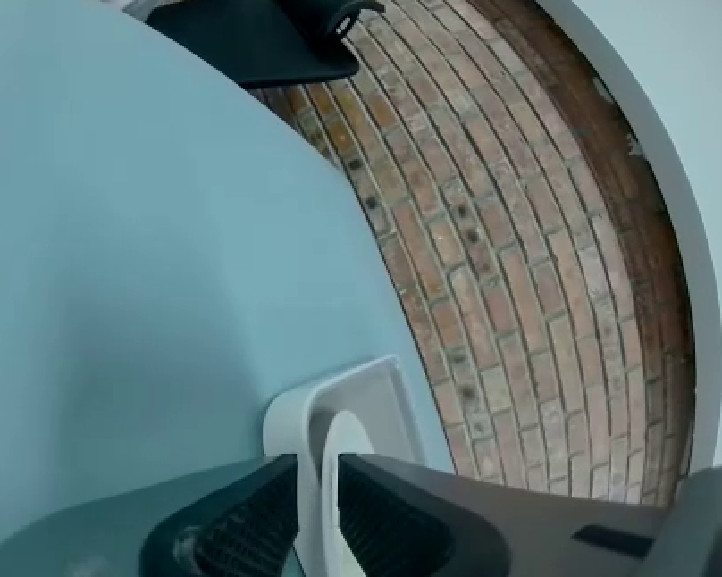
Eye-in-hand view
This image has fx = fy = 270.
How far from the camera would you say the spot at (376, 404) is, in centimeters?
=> I'd say 25.6 centimeters.
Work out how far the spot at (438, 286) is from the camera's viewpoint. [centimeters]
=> Its depth is about 62.5 centimeters.
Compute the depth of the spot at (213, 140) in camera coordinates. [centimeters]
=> It's roughly 19.3 centimeters from the lens.
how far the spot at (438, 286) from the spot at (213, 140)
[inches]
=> I get 21.2 inches.
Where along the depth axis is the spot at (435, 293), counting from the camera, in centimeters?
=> Roughly 62.8 centimeters from the viewpoint.
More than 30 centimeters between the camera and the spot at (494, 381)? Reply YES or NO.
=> YES
